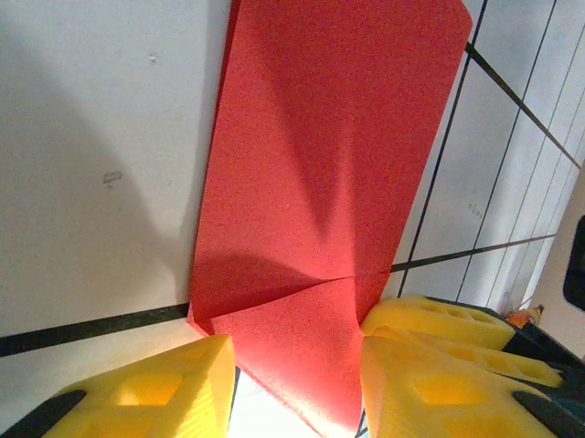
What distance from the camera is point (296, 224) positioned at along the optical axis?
0.107 meters

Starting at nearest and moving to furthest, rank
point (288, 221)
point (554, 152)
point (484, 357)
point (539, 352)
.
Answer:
1. point (288, 221)
2. point (484, 357)
3. point (539, 352)
4. point (554, 152)

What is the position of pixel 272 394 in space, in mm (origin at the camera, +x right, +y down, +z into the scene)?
(-6, 60, 125)

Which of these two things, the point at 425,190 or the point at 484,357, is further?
the point at 425,190

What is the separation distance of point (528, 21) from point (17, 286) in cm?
25.1

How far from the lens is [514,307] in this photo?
0.451 meters

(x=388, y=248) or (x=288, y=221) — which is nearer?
(x=288, y=221)

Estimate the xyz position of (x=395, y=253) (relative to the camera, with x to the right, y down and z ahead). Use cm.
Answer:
(4.6, 1.4, 16.0)

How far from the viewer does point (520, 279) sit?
16.72 inches

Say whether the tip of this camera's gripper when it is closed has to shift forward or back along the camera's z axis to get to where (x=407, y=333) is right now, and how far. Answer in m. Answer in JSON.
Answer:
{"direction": "forward", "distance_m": 0.040}

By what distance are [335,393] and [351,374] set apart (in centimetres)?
1.3

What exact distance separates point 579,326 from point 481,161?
53.1cm

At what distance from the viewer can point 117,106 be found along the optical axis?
0.064 meters

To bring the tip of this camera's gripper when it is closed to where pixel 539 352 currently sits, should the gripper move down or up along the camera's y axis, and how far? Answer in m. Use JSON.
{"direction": "down", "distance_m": 0.022}

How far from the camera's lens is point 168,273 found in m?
0.082

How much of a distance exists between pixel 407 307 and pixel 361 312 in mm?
22

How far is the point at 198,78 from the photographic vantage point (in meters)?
0.073

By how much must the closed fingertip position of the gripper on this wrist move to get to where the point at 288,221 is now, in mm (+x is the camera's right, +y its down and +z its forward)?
(-2, -34, 11)

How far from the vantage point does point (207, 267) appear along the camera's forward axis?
0.089 m

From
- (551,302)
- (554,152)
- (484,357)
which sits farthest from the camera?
(551,302)

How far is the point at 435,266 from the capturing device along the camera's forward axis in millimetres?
204

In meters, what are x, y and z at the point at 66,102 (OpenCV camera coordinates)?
(-0.037, -0.019, 0.058)

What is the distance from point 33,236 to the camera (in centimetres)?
6.1

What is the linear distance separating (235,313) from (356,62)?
80 mm

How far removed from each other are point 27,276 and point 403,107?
12.1 centimetres

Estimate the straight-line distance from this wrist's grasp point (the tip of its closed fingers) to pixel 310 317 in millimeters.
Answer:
33
